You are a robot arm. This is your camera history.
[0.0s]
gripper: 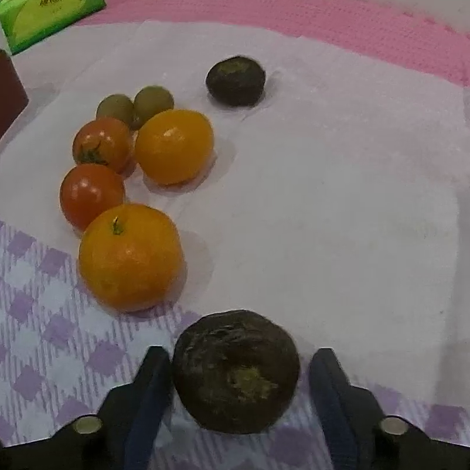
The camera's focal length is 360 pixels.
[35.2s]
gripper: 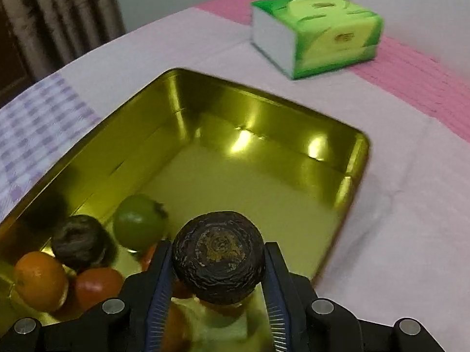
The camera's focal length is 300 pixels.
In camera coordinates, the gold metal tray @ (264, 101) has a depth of 22 centimetres.
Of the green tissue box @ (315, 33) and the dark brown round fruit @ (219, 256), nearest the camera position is the dark brown round fruit.
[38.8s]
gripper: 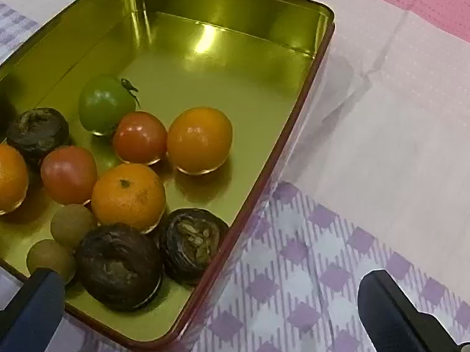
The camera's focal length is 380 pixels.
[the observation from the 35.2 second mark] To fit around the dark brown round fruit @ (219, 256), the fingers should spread 3 centimetres.
